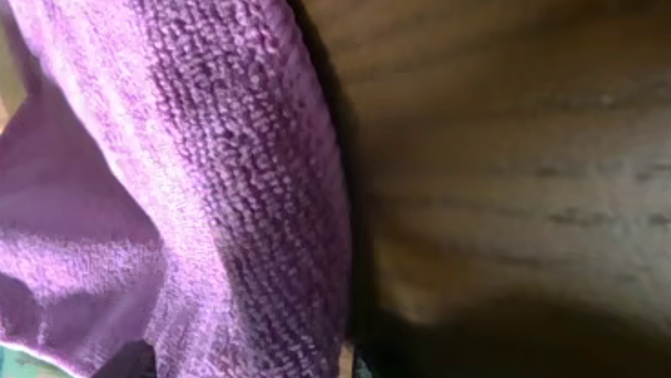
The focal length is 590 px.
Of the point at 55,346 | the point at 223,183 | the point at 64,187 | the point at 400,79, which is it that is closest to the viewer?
the point at 400,79

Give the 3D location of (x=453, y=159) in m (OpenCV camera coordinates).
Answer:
(0.012, -0.003, 0.063)

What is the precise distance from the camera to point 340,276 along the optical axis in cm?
9.4

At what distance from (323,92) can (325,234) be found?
2.2 centimetres

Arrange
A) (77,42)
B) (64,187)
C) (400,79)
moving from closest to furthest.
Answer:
(400,79) < (77,42) < (64,187)

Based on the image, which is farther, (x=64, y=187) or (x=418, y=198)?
(x=64, y=187)

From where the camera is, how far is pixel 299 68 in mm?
81

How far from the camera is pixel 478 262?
66 mm

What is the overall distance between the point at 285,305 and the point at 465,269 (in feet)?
0.118

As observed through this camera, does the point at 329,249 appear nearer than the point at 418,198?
No

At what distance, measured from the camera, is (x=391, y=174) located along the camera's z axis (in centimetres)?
7.4

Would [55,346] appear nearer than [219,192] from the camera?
No

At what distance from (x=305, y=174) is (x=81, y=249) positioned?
5.61 inches

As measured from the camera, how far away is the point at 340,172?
8.7 centimetres

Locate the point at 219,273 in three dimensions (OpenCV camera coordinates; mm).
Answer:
(-20, 14, 101)

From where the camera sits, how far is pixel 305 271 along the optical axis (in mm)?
93

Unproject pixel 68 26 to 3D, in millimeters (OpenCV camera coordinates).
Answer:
(-84, -51, 174)

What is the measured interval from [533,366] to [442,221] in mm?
17

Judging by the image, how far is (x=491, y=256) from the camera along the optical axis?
0.064 m

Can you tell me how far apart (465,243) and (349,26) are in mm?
27

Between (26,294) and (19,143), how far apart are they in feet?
0.336

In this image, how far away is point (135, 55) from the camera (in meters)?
0.091

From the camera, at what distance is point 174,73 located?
8.7 centimetres
